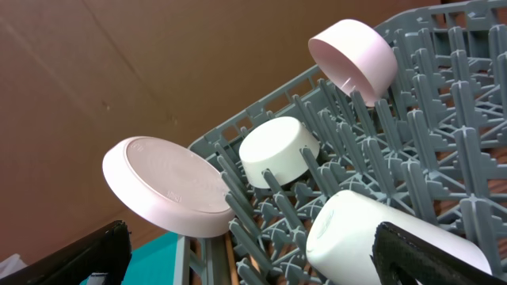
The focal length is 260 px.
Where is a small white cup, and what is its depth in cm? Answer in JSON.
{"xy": [351, 51], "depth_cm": 27.8}
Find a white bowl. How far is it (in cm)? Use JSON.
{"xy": [270, 146], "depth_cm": 34.6}
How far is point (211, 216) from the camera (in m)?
0.289
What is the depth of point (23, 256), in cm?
72.3
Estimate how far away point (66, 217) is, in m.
0.683
